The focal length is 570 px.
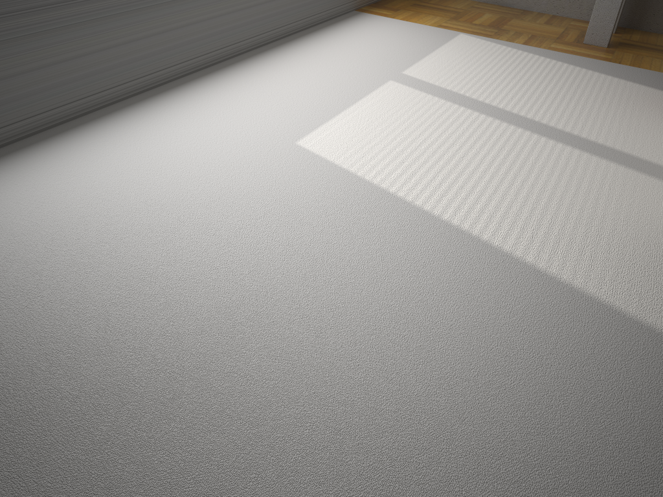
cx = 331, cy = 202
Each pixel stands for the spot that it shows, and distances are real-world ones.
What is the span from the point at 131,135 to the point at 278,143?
75cm

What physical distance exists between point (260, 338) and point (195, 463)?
0.45 m

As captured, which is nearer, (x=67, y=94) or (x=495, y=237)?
(x=495, y=237)

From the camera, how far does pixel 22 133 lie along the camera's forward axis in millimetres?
2782

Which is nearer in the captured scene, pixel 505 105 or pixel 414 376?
pixel 414 376

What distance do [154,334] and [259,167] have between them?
1134mm

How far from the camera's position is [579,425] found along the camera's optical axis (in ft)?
5.20

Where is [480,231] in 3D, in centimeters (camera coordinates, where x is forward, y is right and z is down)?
(238, 62, 12)

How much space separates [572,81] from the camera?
4.12 meters

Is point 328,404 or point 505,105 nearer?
point 328,404

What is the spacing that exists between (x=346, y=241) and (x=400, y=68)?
2.20 m

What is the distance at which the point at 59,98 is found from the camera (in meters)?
2.90

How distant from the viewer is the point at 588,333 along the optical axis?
1901 mm

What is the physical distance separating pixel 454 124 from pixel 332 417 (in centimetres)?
217

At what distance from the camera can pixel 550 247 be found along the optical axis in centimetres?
231

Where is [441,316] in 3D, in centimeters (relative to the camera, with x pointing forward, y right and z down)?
(192, 37, 38)

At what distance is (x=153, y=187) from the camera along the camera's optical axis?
8.20 ft

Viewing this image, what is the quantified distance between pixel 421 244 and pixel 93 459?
4.47 ft

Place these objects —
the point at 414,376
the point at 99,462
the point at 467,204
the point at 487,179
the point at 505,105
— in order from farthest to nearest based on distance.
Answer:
the point at 505,105 → the point at 487,179 → the point at 467,204 → the point at 414,376 → the point at 99,462

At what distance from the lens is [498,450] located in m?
1.50

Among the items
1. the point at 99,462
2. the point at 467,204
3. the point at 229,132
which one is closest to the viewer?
the point at 99,462

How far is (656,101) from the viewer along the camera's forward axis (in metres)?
3.88

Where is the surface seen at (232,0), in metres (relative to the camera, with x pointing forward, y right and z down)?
(3.86, -0.67, -1.37)
